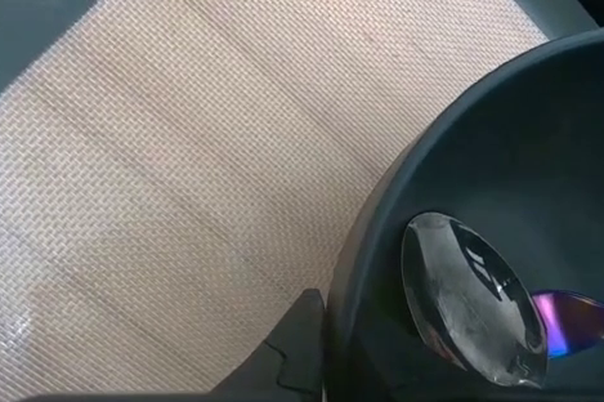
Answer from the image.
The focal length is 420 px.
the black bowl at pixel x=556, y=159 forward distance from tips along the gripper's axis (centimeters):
4.3
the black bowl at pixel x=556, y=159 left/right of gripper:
right
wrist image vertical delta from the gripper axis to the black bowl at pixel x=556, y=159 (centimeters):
up: 3.1
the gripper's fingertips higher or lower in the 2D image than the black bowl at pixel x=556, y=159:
lower
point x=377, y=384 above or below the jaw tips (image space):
below
